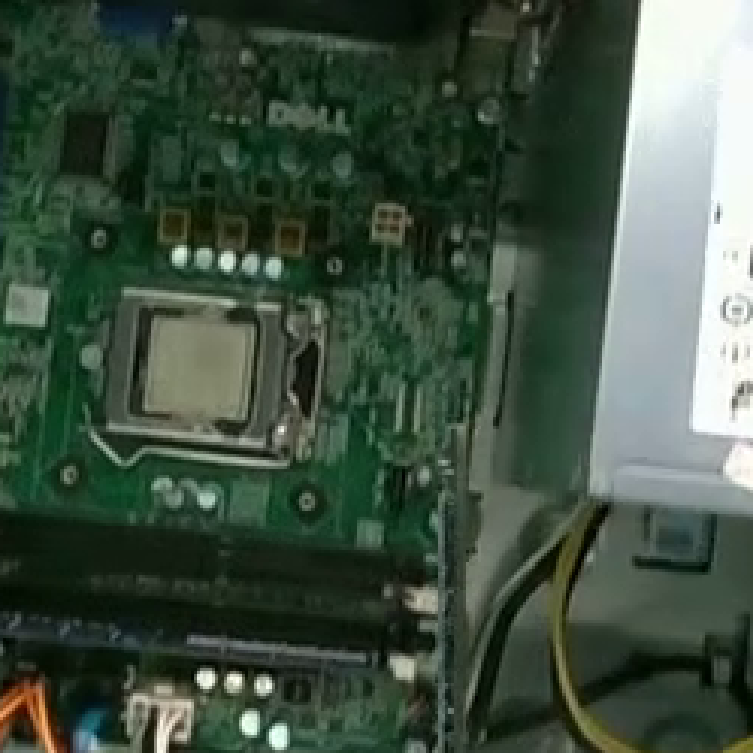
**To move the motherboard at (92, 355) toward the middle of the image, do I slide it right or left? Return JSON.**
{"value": "right"}

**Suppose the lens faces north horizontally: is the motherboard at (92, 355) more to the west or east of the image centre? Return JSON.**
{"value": "west"}

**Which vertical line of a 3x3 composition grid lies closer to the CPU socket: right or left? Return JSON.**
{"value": "left"}

